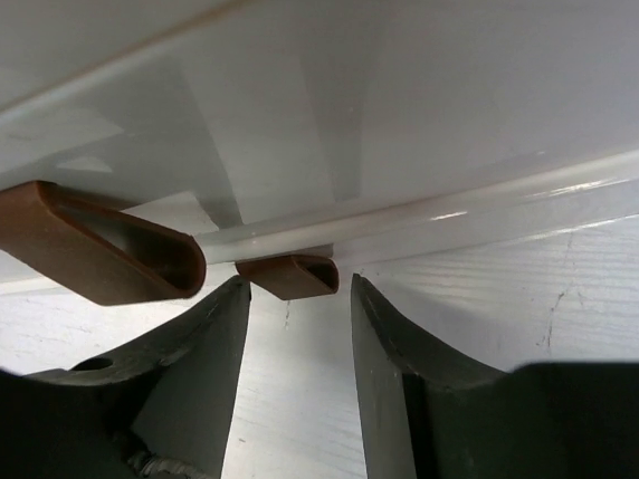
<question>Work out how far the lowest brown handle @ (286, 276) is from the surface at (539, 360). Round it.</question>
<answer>About 0.10 m, straight-line.</answer>
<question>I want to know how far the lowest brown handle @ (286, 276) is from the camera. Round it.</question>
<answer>That's 0.16 m.</answer>
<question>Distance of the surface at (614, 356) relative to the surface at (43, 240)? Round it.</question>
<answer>About 0.17 m.</answer>
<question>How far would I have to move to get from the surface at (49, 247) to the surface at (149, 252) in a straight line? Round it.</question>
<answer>Estimated: 0.02 m.</answer>
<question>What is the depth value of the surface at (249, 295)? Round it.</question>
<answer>The depth is 0.15 m.</answer>
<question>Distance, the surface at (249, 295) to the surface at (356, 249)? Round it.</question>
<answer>Close to 0.05 m.</answer>
